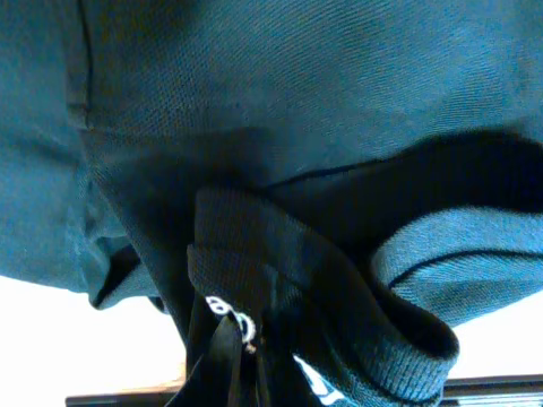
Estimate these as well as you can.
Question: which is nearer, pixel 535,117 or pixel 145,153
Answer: pixel 145,153

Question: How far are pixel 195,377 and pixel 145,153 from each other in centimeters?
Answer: 9.7

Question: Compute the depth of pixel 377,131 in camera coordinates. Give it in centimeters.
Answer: 15.3

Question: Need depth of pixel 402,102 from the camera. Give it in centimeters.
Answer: 14.6

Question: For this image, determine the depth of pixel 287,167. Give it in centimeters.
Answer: 15.4

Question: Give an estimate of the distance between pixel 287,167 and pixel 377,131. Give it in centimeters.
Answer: 3.9

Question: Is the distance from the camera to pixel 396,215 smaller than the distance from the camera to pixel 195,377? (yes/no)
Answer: No.

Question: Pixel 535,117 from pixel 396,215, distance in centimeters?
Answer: 7.2

